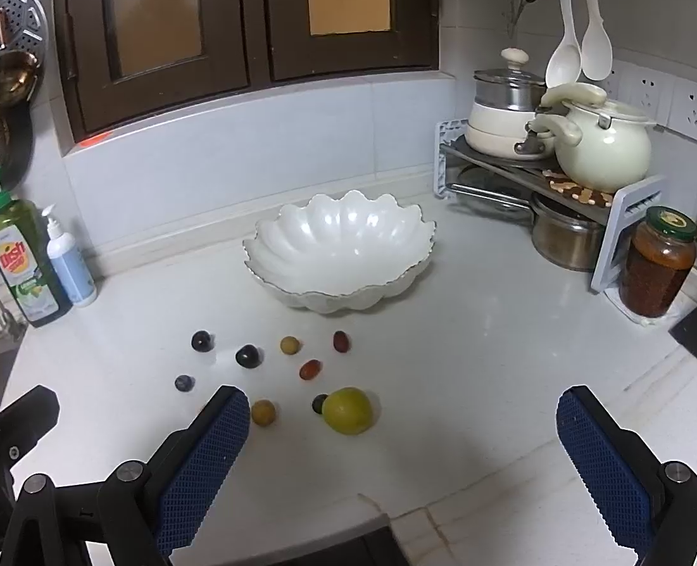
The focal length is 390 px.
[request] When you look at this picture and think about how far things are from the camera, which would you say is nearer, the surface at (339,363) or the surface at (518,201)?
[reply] The surface at (339,363) is closest.
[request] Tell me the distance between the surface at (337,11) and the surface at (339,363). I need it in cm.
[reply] It comes to 64.2 cm.
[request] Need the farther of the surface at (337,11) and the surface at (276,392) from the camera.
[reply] Looks like the surface at (337,11).
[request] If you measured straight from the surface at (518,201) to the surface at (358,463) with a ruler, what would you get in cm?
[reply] approx 50.1 cm
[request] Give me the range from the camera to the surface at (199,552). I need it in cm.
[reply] Looks like 27.5 cm.
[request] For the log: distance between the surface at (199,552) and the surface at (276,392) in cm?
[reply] I get 20.3 cm.
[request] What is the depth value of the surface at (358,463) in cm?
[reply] Its depth is about 34.5 cm.
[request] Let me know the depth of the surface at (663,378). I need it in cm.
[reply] The depth is 35.3 cm.
